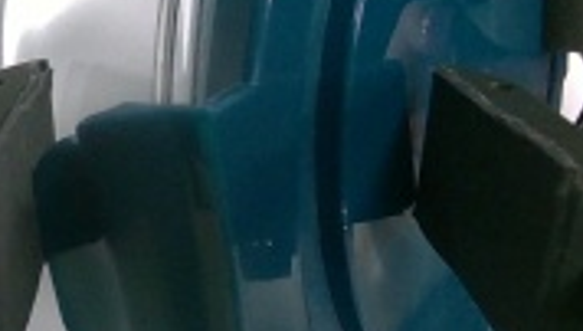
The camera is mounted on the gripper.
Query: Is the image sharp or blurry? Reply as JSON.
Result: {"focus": "blurry"}
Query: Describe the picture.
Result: A blurry close-up shows shiny blue plastic with a tab-like part between two dark gripper fingers, against a pale background.
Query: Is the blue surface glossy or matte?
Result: Glossy, with small highlights
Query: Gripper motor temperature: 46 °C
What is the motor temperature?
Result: 46 °C
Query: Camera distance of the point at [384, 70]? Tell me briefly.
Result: Close to 10.7 centimeters.
